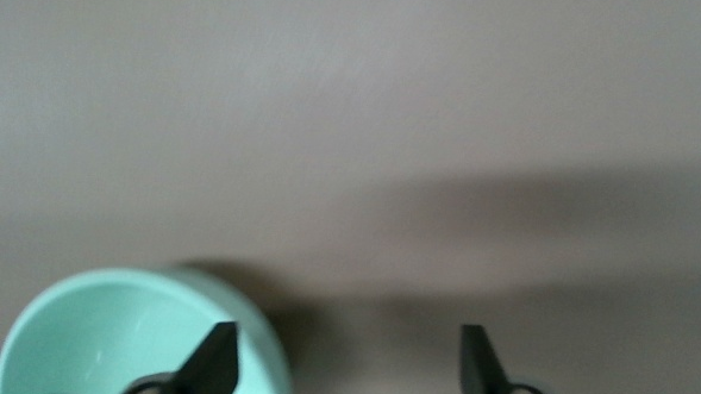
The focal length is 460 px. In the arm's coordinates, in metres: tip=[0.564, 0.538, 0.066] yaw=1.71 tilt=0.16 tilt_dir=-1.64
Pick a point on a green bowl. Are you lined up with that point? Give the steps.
Green bowl: pixel (107, 327)
Where the gripper would land: (382, 280)
Offset right in the image ~ -0.154 m
Offset up in the image ~ -0.030 m
Image right, in the arm's axes = (cos(yaw), sin(yaw)) = (cos(1.71), sin(1.71)) = (-0.139, 0.990)
Image up, in the arm's axes = (-sin(yaw), cos(yaw)) = (-0.990, -0.139)
Move = offset right * image right + offset up * image up = -0.154 * (-0.139, 0.990) + (-0.030) * (-0.990, -0.139) = (0.051, -0.148) m
Target = tip + move = (0.564, 0.538) + (0.051, -0.148) = (0.615, 0.390) m
Distance to move = sqrt(0.051**2 + (-0.148)**2) = 0.157 m
Lined up (within 0.02 m)? 0.157 >= 0.02, so no
